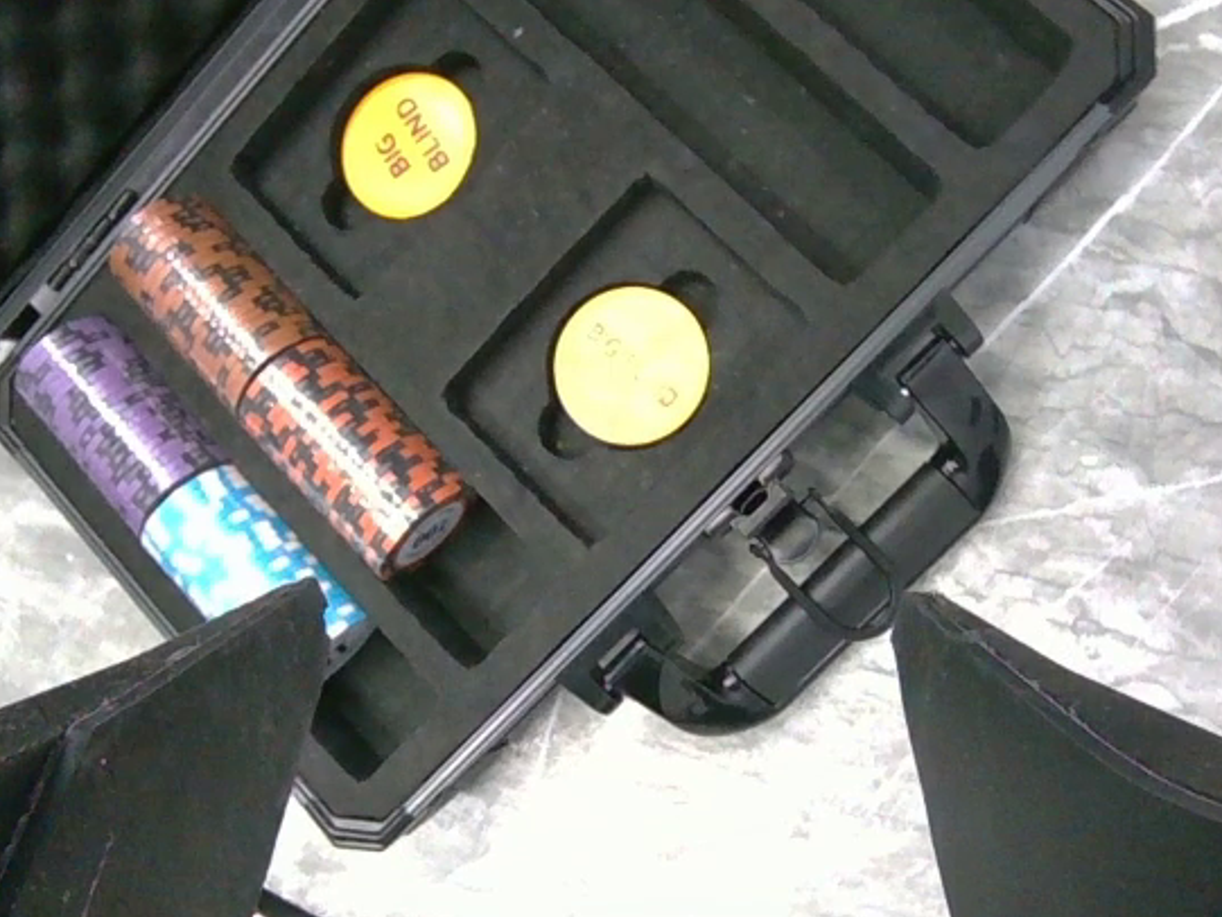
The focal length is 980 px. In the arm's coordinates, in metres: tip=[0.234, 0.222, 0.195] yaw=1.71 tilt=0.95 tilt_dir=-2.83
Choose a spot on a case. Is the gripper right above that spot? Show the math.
Case: pixel (782, 118)
Where the gripper would land: (754, 573)
Offset right in the image ≈ 0.013 m
Offset up in the image ≈ 0.139 m
Image right, in the arm's axes = (cos(yaw), sin(yaw)) = (cos(1.71), sin(1.71)) = (-0.139, 0.990)
Image up, in the arm's axes = (-sin(yaw), cos(yaw)) = (-0.990, -0.139)
Move = offset right * image right + offset up * image up = 0.013 * (-0.139, 0.990) + 0.139 * (-0.990, -0.139) = (-0.139, -0.006) m
Goal = tip + move = (0.234, 0.222) + (-0.139, -0.006) = (0.095, 0.216) m
Length of the move = sqrt((-0.139)^2 + (-0.006)^2) = 0.139 m
Lined up (within 0.02 m)? 0.139 >= 0.02, so no
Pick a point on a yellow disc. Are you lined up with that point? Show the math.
Yellow disc: pixel (629, 353)
Where the gripper would land: (754, 573)
Offset right in the image ≈ -0.033 m
Offset up in the image ≈ 0.067 m
Image right, in the arm's axes = (cos(yaw), sin(yaw)) = (cos(1.71), sin(1.71)) = (-0.139, 0.990)
Image up, in the arm's axes = (-sin(yaw), cos(yaw)) = (-0.990, -0.139)
Move = offset right * image right + offset up * image up = -0.033 * (-0.139, 0.990) + 0.067 * (-0.990, -0.139) = (-0.062, -0.042) m
Goal = tip + move = (0.234, 0.222) + (-0.062, -0.042) = (0.172, 0.180) m
Length of the move = sqrt((-0.062)^2 + (-0.042)^2) = 0.075 m
Lined up (within 0.02 m)? 0.075 >= 0.02, so no
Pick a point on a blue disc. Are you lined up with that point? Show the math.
Blue disc: pixel (215, 536)
Where the gripper would land: (754, 573)
Offset right in the image ≈ -0.154 m
Offset up in the image ≈ 0.011 m
Image right, in the arm's axes = (cos(yaw), sin(yaw)) = (cos(1.71), sin(1.71)) = (-0.139, 0.990)
Image up, in the arm's axes = (-sin(yaw), cos(yaw)) = (-0.990, -0.139)
Move = offset right * image right + offset up * image up = -0.154 * (-0.139, 0.990) + 0.011 * (-0.990, -0.139) = (0.011, -0.154) m
Goal = tip + move = (0.234, 0.222) + (0.011, -0.154) = (0.245, 0.068) m
Length of the move = sqrt(0.011^2 + (-0.154)^2) = 0.154 m
Lined up (within 0.02 m)? 0.154 >= 0.02, so no
